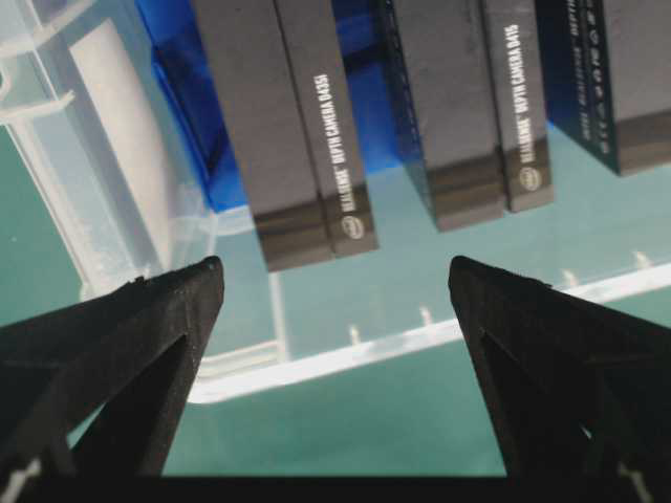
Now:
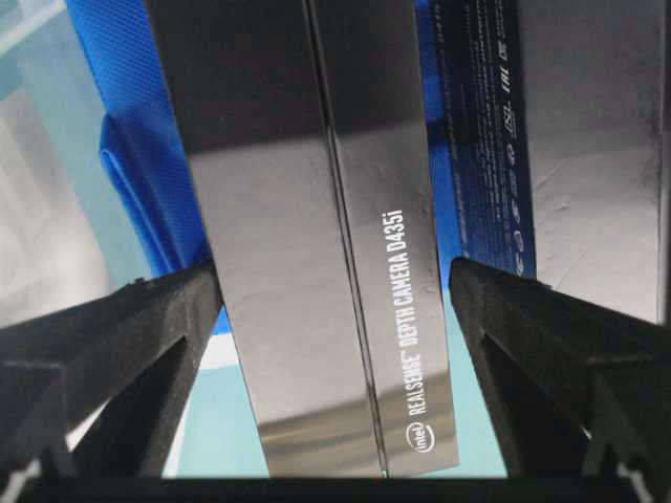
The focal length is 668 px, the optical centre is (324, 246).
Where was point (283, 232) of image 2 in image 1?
[269, 88]
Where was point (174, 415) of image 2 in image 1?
on the gripper
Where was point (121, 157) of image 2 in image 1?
[164, 70]
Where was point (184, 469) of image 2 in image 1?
hidden
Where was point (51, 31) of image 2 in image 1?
out of view
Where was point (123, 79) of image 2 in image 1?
[163, 21]
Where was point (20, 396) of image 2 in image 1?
on the gripper
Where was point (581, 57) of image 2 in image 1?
out of view
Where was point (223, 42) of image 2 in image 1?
out of view
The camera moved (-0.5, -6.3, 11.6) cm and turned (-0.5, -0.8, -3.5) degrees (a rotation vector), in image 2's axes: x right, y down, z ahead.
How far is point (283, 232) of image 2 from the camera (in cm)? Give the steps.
Match in image 1: (269, 88)
Lens distortion: small
Without the rotation = (269, 88) rotated by (0.5, 0.8, 3.5) degrees = (288, 79)
Parallax in y = 79 - 232 = -153 px
Pixels from centre = 79 - 246 = -167 px
Depth = (focal length × move down - pixels from centre × move ahead) / parallax = (668 × (-6.3) - (-167) × 11.6) / (-153) = (-4208.4 - (-1937.2)) / (-153) = -2271.2 / (-153) = 14.8 cm
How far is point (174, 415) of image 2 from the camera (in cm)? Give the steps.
Match in image 1: it moves with the camera, so can't triangulate
Depth ≈ 13.5 cm
